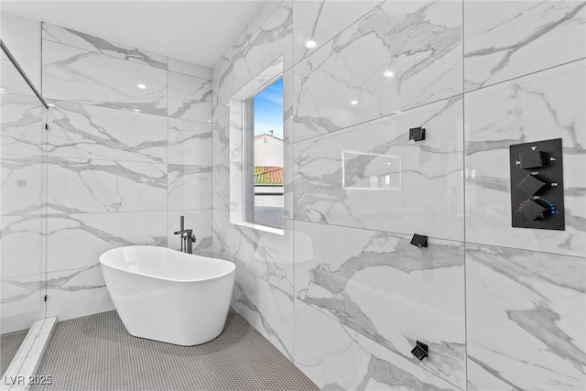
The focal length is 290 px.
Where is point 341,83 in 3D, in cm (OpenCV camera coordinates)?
(27, -61, 159)

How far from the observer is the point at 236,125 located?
309 centimetres

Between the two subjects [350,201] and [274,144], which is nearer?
[350,201]

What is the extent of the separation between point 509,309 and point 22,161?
2.96 metres

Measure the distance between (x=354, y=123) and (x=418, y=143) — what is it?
0.41 m

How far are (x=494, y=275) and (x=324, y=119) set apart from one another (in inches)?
45.3

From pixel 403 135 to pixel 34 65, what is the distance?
3.30 metres

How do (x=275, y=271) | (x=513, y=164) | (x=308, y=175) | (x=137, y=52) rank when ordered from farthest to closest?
1. (x=137, y=52)
2. (x=275, y=271)
3. (x=308, y=175)
4. (x=513, y=164)

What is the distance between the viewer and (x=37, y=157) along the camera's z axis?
245 cm

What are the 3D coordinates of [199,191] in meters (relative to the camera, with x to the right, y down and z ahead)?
(-1.13, -0.04, 3.52)

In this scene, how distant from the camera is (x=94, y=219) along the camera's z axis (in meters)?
2.95

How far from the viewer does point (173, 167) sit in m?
3.37

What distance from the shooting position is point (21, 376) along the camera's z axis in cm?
182

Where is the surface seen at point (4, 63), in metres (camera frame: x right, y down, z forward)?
(-1.72, -0.79, 1.74)

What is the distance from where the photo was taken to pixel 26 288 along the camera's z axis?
227 cm

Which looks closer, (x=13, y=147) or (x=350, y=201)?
(x=350, y=201)

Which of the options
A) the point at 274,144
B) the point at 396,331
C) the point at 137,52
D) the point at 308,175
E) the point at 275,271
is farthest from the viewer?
the point at 137,52

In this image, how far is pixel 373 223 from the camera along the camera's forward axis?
142 cm

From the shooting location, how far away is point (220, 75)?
3.34m

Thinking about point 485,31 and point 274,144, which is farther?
point 274,144

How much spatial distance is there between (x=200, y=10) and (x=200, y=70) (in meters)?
1.09

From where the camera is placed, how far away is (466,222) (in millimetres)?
1038

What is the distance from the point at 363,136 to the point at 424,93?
0.36m
